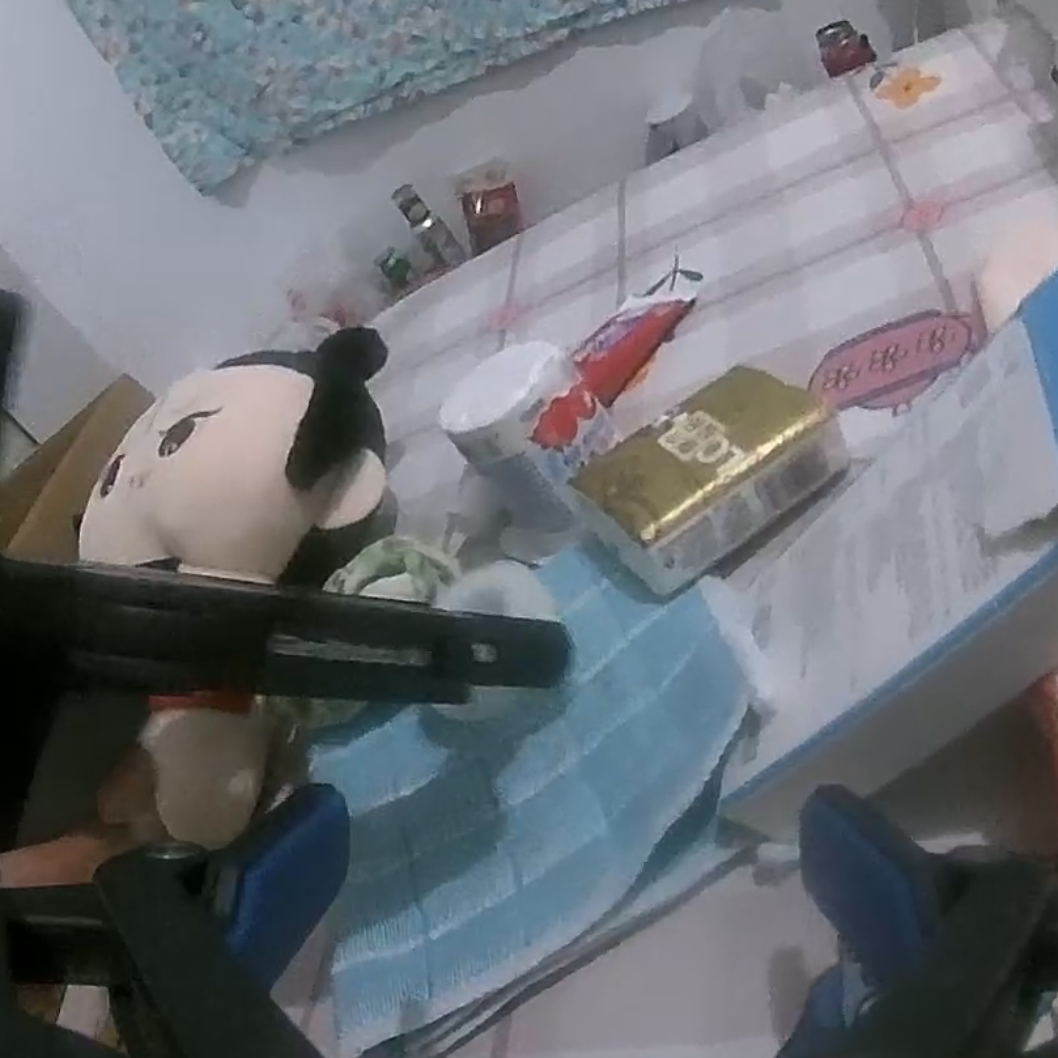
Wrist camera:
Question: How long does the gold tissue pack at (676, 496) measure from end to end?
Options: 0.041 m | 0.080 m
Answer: 0.080 m

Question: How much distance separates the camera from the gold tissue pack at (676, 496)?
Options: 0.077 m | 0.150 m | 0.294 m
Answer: 0.294 m

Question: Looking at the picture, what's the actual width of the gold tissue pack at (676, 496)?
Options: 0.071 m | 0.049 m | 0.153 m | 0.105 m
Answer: 0.049 m

